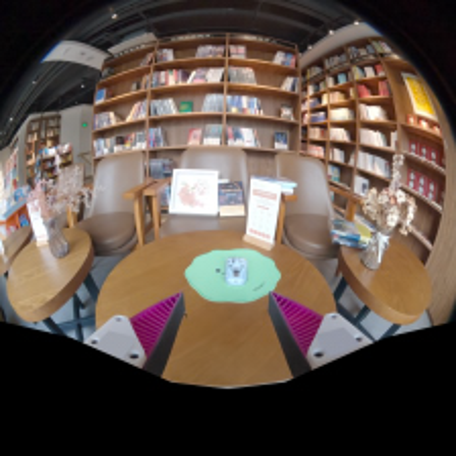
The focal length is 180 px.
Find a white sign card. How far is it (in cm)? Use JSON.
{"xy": [265, 196], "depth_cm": 53.8}
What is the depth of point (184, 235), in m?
0.644
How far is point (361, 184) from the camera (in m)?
1.936
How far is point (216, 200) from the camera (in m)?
1.084
